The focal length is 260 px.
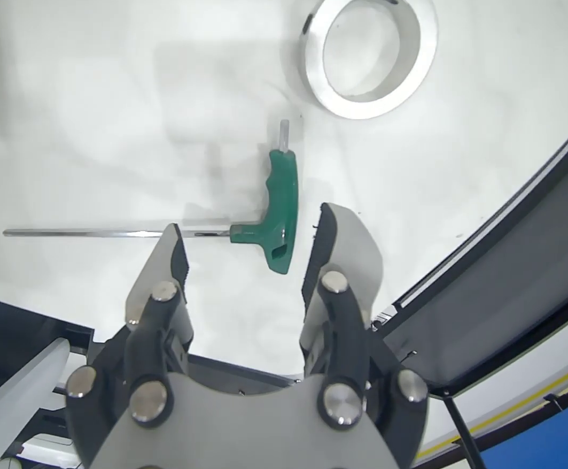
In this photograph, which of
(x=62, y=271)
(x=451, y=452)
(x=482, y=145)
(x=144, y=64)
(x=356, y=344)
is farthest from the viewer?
(x=451, y=452)

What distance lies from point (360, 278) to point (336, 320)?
0.023 meters

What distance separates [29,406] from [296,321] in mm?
539

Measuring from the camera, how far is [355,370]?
6.9 centimetres

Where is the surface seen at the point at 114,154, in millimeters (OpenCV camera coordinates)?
(-88, -41, 120)

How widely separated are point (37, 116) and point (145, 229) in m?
0.078

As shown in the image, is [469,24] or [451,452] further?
[451,452]

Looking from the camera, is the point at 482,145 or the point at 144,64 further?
the point at 482,145

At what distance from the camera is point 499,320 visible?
0.558 m

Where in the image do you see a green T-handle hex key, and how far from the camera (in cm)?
[279,210], 13.4 cm

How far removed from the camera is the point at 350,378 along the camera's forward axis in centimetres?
6.6

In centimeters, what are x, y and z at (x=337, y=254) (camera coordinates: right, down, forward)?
(2.0, 0.7, 9.9)

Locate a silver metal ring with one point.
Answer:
(370, 43)

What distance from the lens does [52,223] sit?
0.141m

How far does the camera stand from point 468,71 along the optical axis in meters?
0.111

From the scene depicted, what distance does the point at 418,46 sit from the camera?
0.303ft

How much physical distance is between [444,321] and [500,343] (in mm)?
212

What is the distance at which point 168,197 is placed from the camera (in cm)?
13.8

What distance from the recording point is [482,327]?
1.854 ft
